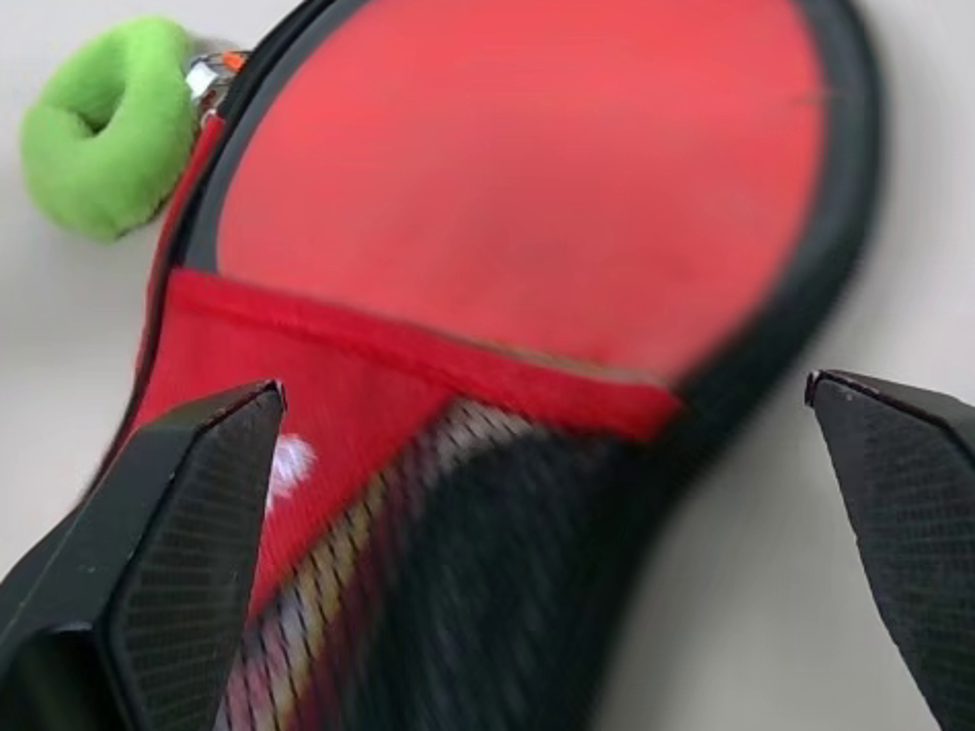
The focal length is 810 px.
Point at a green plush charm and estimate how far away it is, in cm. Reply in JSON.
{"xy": [111, 124], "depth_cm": 23.5}
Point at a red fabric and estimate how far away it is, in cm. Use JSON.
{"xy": [368, 380], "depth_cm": 15.9}
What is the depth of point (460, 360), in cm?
14.9
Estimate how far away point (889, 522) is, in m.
0.086
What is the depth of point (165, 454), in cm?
7.4
